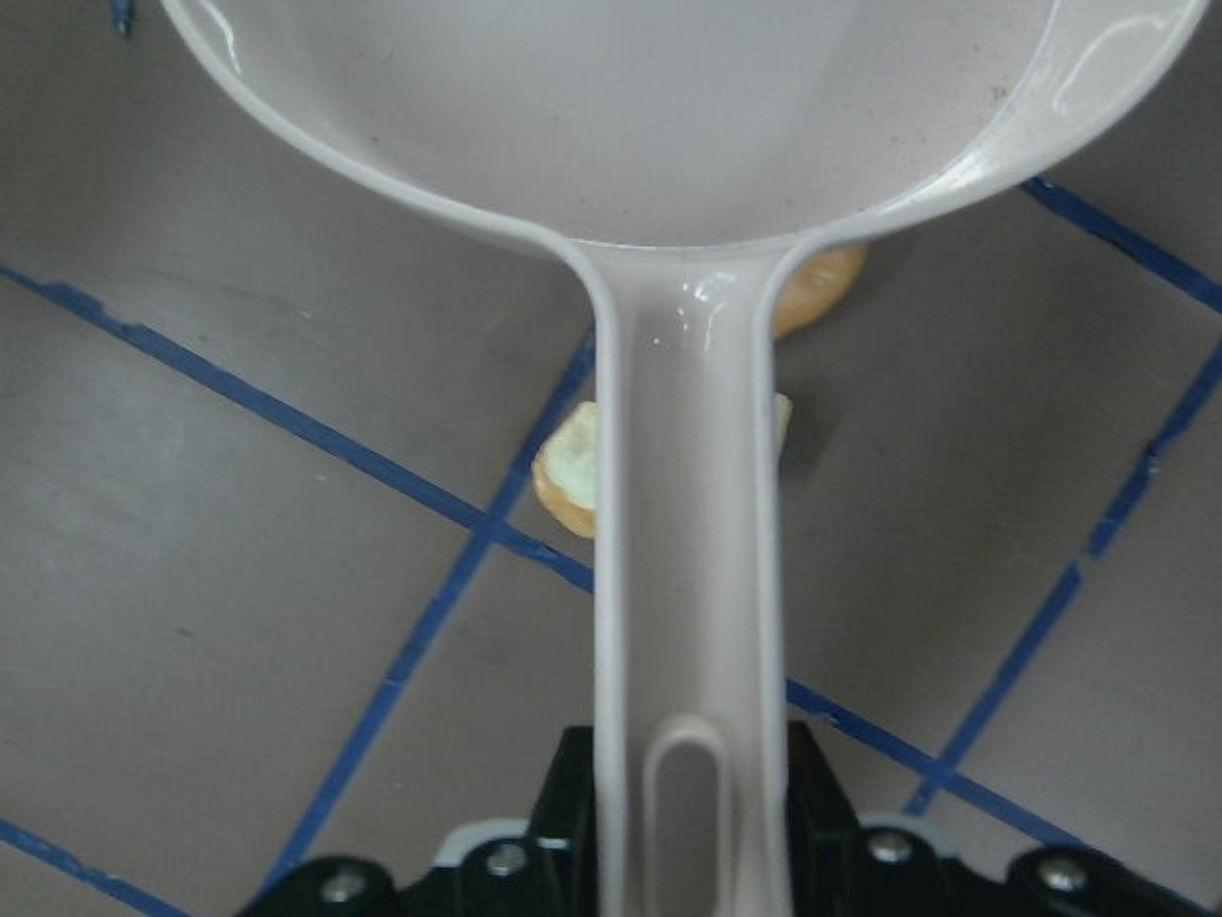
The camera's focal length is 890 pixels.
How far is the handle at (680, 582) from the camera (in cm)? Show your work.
True span ≈ 3.0 cm
Opposite edges: (599, 584), (778, 581)
Span in pixels = √((778 - 599)² + (584 - 581)²) = 179 px
Depth = focal length · true span / span in pixels = 890 · 3.0 / 179 = 14.9 cm
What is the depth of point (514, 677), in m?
0.399
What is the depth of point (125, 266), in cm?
37.2
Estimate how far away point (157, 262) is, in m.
0.372
